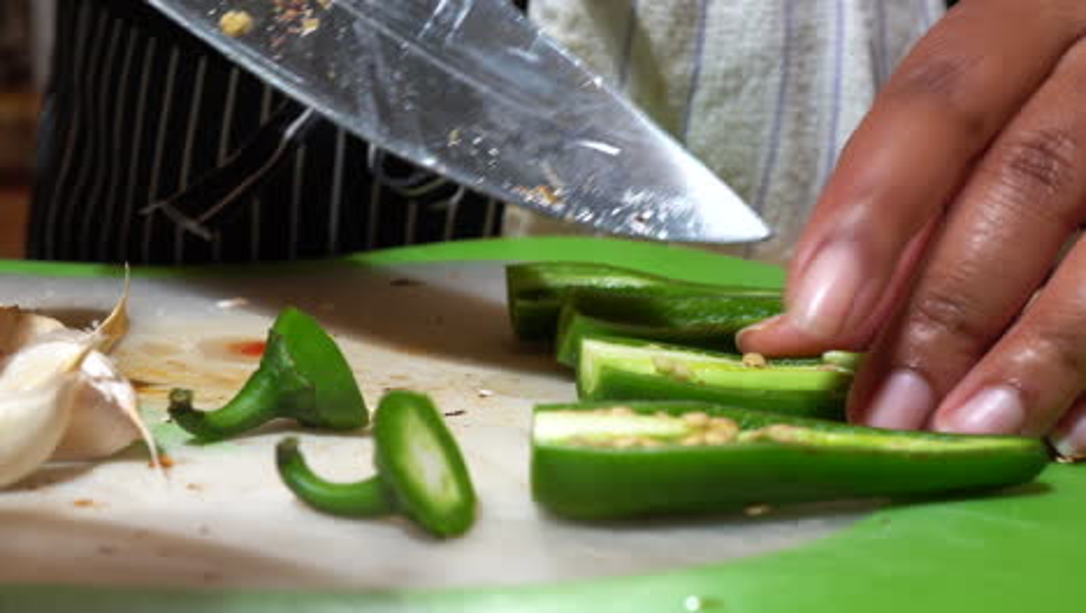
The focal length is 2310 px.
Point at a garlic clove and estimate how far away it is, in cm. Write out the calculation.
Pixel: (103, 414)
Opposite edges: (98, 458), (105, 356)
Apparent span = √((105 - 98)² + (458 - 356)²) = 102 px
Physical span ≈ 1.5 cm
Distance from the camera = focal length · physical span / apparent span = 2310 · 1.5 / 102 = 34.0 cm
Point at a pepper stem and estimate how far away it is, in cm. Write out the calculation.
Pixel: (242, 407)
Opposite edges: (177, 423), (307, 388)
Apparent span = √((307 - 177)² + (423 - 388)²) = 135 px
Physical span ≈ 2.1 cm
Distance from the camera = focal length · physical span / apparent span = 2310 · 2.1 / 135 = 35.9 cm
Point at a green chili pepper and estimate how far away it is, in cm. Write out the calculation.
Pixel: (746, 458)
Opposite edges: (532, 458), (1047, 458)
Apparent span = 1047 - 532 = 515 px
Physical span ≈ 7.5 cm
Distance from the camera = focal length · physical span / apparent span = 2310 · 7.5 / 515 = 33.6 cm
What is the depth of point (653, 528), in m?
0.33
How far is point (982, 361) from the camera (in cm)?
36.2
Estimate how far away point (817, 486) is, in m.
0.34
